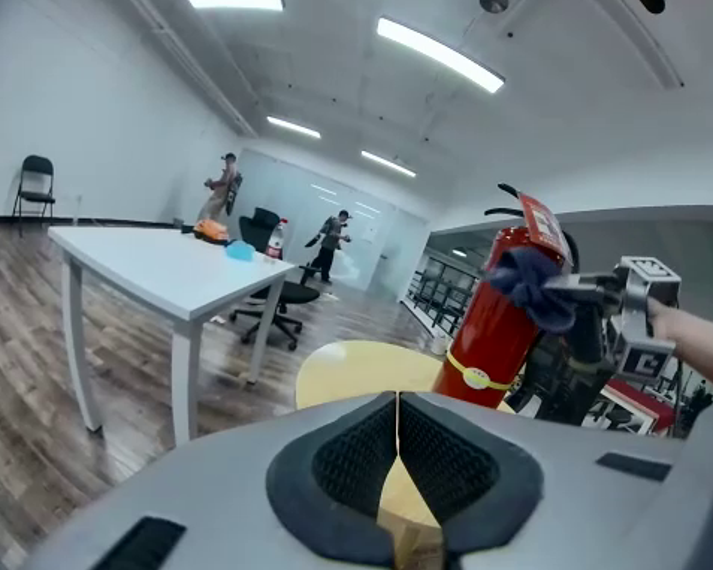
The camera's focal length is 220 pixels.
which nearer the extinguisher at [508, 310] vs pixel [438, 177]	the extinguisher at [508, 310]
